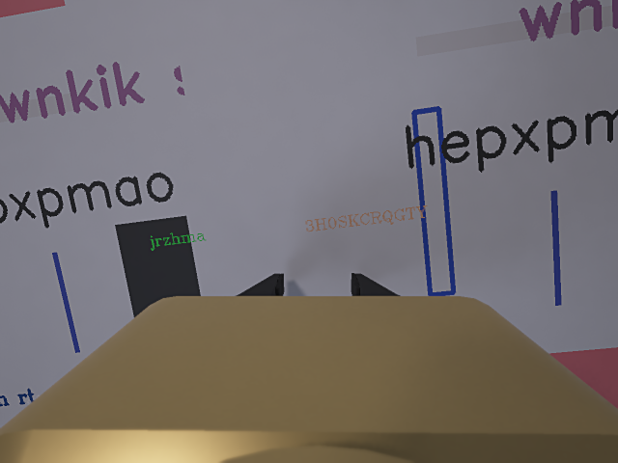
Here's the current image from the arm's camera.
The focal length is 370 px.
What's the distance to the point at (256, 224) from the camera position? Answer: 174 millimetres
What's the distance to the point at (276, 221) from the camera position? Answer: 173 millimetres
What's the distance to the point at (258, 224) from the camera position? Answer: 174 millimetres
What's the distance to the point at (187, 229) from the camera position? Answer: 177 millimetres
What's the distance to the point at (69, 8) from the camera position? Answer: 165 millimetres
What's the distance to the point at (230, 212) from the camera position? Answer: 174 millimetres
